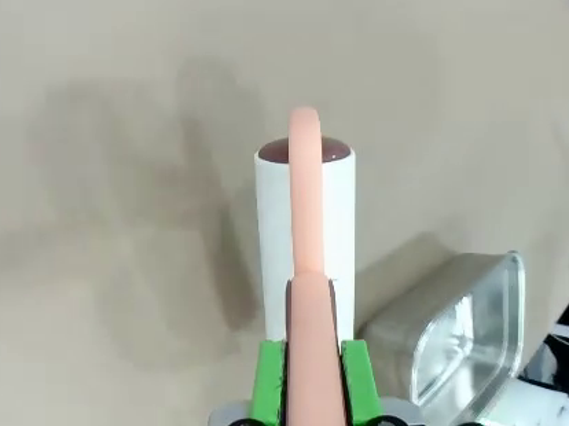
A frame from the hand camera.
Question: what depth is the table at pixel (x=77, y=107) at
In metres, please. Number only.
Answer: 0.197

Question: what depth is the roller at pixel (x=307, y=210) at
In metres, please. Number only.
Answer: 0.170

Question: what depth is point (x=153, y=243) at
In metres, please. Number only.
Answer: 0.226

Question: what depth is point (x=55, y=337) at
In metres, please. Number only.
Answer: 0.194

Question: what depth is point (x=356, y=276) at
In metres, please. Number only.
Answer: 0.328

Question: what depth is point (x=281, y=133) at
In metres, please. Number only.
Answer: 0.275

Question: What's the depth of point (x=276, y=95) in this frame (metres)? Number only.
Answer: 0.271

